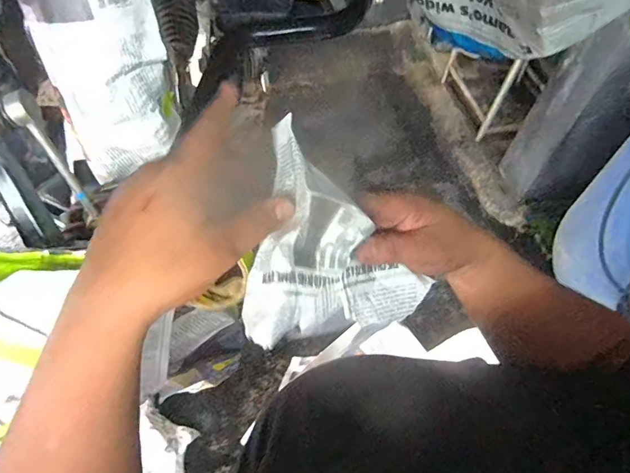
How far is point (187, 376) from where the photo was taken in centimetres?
55.7

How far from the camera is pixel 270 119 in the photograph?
2.295m

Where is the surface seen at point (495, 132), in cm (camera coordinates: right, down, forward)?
(92.3, -53.1, 223.1)

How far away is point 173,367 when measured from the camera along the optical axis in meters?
0.488

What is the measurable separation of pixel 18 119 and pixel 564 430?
59.6 centimetres

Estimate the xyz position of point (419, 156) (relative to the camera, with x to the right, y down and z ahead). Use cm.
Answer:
(51.5, -39.7, 215.6)

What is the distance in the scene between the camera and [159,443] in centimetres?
130.1

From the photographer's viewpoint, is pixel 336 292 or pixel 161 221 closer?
pixel 161 221

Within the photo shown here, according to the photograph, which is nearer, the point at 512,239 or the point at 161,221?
the point at 161,221

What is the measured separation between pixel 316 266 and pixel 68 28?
336 mm

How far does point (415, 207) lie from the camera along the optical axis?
0.359 metres

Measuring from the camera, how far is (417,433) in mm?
450

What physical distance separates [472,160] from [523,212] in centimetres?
37.1

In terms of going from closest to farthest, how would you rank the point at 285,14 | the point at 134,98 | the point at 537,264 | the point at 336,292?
the point at 336,292
the point at 134,98
the point at 285,14
the point at 537,264

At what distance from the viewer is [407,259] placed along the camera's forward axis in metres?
0.352

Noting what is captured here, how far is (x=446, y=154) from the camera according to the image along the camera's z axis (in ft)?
7.366

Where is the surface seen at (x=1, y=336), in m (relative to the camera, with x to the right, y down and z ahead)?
(-0.258, 0.082, 0.359)

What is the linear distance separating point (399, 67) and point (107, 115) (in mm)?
2481

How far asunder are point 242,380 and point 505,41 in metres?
1.325

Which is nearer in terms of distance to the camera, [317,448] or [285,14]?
[317,448]

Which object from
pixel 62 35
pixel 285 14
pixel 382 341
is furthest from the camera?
pixel 382 341

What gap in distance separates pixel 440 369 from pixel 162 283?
32.8 cm

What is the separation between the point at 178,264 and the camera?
270 mm
